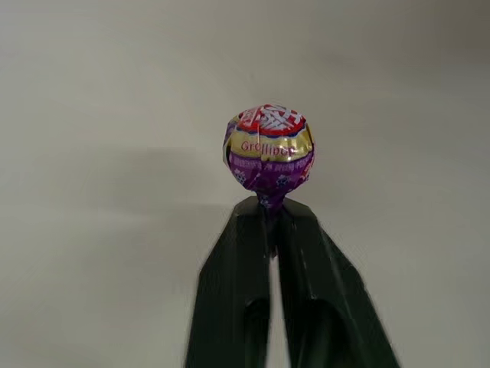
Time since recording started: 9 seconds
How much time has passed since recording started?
9 seconds
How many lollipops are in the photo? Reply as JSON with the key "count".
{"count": 1}
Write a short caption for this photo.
A wrapped lollipop at a gripper's fingertips
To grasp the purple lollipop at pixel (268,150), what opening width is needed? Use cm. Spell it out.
Three centimetres.
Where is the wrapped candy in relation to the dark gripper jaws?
The wrapped candy is at the tips of the dark gripper jaws.
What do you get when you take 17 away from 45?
Taking 17 away from 45 leaves 28.
